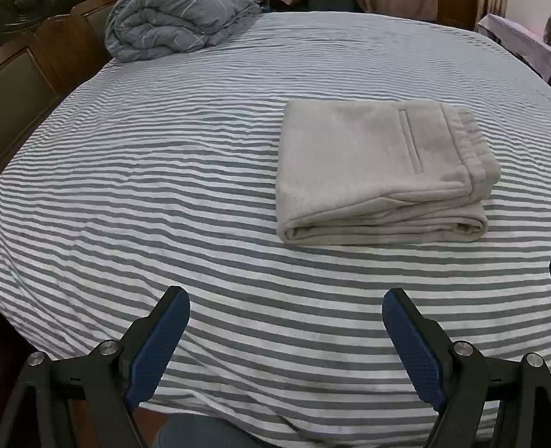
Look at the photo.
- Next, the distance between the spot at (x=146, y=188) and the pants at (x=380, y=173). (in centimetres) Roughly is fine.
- 33 centimetres
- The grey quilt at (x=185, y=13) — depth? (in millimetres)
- 733 millimetres
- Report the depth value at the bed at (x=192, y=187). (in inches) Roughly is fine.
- 15 inches
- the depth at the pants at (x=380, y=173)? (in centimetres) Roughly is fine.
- 28 centimetres
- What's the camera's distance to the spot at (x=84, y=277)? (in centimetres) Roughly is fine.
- 31 centimetres
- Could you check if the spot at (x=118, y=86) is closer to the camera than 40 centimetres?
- no
